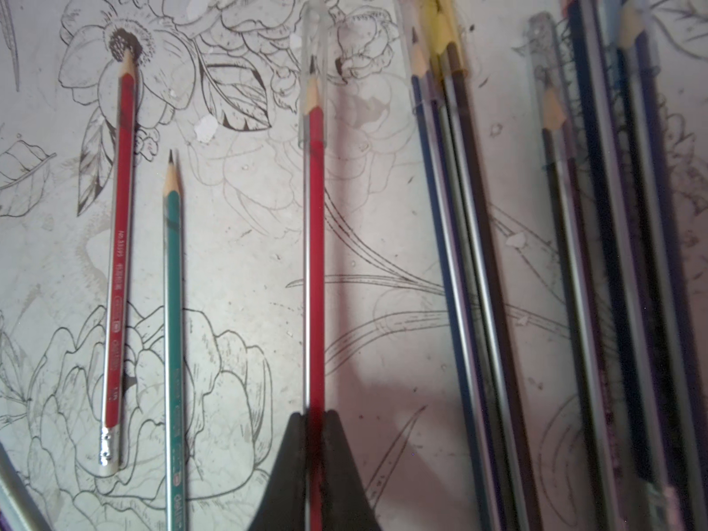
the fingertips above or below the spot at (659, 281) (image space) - Below
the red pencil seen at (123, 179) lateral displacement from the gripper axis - Left 8.8 cm
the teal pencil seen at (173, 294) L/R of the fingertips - Left
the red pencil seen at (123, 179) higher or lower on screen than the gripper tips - Higher
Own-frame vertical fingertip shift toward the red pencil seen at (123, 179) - Up
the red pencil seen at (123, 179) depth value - 13.7 cm
